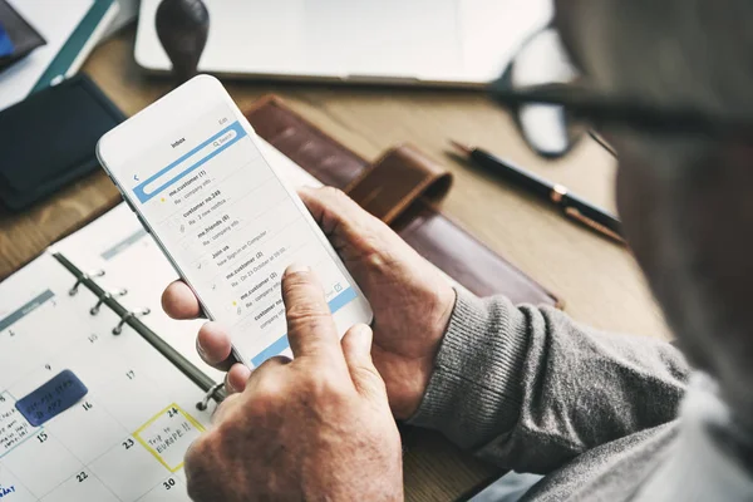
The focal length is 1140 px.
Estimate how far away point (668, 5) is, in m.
0.334
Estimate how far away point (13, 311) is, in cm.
54.2
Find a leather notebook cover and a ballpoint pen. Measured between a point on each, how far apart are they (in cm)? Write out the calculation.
Leather notebook cover: pixel (397, 200), depth ≈ 59.7 cm
Ballpoint pen: pixel (549, 193), depth ≈ 63.1 cm
Offset across the image ≈ 8.5 cm
Depth offset = 63.1 − 59.7 = 3.4 cm
Total distance = √(offset across the image² + depth offset²) = √(8.5² + 3.4²) = 9.2 cm
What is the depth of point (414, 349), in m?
0.556
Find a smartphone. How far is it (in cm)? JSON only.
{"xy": [225, 216], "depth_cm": 53.2}
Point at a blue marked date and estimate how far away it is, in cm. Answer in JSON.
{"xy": [52, 398], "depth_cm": 51.8}
